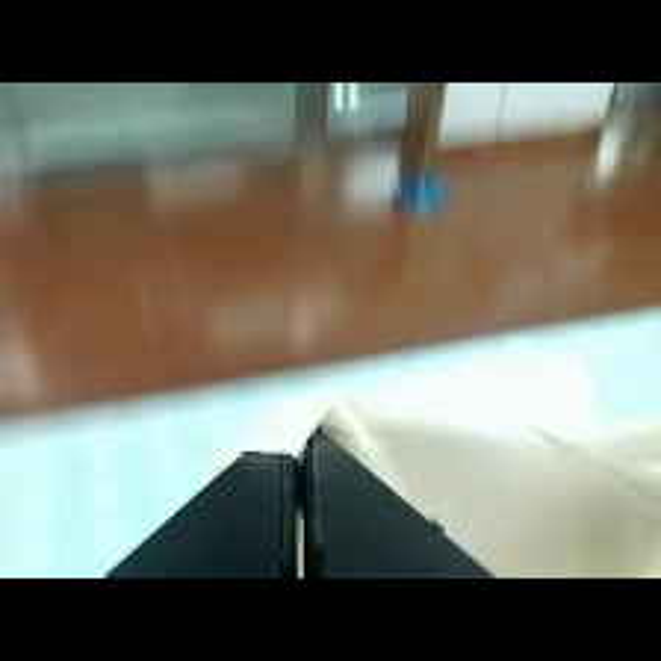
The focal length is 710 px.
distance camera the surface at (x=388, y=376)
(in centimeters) About 97.4 cm.
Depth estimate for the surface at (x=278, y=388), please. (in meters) 0.949 m from the camera.
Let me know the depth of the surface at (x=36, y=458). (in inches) 33.2 in, roughly.
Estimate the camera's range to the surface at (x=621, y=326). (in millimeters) That's 1069 mm.
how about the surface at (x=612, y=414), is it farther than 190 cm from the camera nope
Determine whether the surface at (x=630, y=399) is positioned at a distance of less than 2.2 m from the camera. yep
